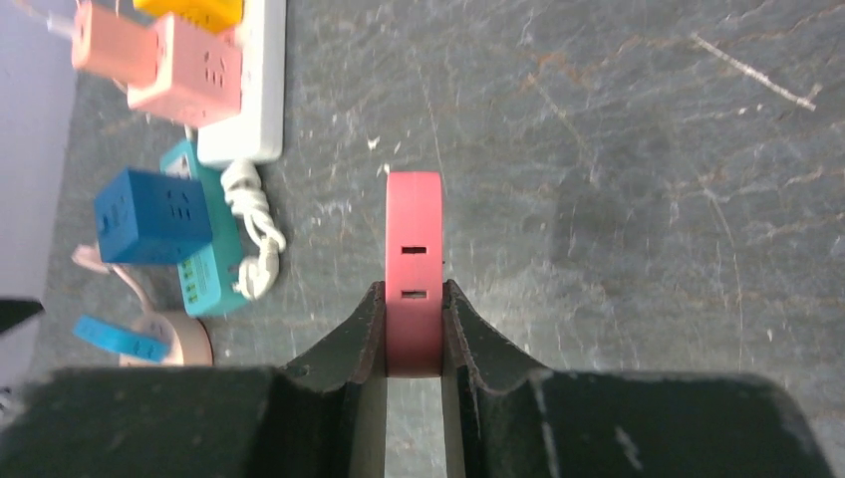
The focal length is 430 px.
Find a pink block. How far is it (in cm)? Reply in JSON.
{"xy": [191, 95], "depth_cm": 32.0}
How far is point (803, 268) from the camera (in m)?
0.20
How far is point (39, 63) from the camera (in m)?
0.59
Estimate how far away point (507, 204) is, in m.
0.27
